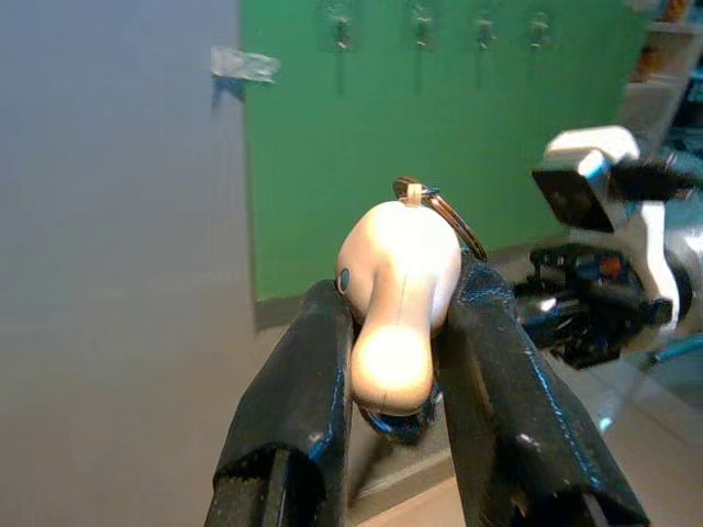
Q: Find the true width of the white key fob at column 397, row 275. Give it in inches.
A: Looks like 0.9 in.
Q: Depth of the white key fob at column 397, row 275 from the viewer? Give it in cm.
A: That's 8.0 cm.
